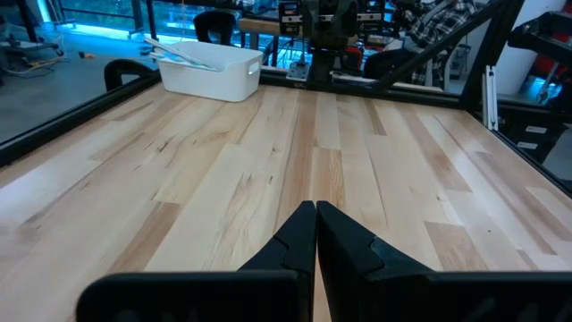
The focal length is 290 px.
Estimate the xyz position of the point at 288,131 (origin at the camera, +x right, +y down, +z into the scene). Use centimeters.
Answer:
(-0.1, -5.5, 49.6)

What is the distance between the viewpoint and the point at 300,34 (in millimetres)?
536

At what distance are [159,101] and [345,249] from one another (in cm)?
57.2

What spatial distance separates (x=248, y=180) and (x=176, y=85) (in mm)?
350

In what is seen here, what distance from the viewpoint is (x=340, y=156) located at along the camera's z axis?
439 mm

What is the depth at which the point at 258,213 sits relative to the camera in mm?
314

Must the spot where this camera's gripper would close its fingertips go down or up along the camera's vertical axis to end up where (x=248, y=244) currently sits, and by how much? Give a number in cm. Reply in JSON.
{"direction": "down", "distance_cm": 5.8}

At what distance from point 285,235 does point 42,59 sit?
14.994ft

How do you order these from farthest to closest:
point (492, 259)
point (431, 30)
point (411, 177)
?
point (431, 30) > point (411, 177) > point (492, 259)

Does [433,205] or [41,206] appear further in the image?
[433,205]

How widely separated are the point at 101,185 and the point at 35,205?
0.060 m

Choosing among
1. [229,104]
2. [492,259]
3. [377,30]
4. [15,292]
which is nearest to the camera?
[15,292]

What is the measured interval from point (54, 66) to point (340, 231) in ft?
14.744

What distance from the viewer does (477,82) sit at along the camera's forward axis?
0.672 meters

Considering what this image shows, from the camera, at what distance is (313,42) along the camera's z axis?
650 mm

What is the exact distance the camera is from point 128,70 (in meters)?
0.616

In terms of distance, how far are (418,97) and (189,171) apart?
22.71 inches

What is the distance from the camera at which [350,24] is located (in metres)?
0.501

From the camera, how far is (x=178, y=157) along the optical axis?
39.2cm

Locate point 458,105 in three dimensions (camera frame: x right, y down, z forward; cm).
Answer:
(41.7, -14.2, 70.4)

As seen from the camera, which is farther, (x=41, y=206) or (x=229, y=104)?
(x=229, y=104)

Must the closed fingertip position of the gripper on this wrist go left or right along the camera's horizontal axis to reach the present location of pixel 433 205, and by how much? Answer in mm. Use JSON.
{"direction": "right", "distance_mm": 170}

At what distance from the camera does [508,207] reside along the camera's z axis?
1.206 ft

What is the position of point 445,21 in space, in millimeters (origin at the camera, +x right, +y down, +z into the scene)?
(1115, -1010, 2039)

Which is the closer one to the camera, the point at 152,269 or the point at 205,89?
the point at 152,269

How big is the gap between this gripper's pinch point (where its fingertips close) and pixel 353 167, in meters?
0.318

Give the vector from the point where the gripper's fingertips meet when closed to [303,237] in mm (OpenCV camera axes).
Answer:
(-6, 0, -35)
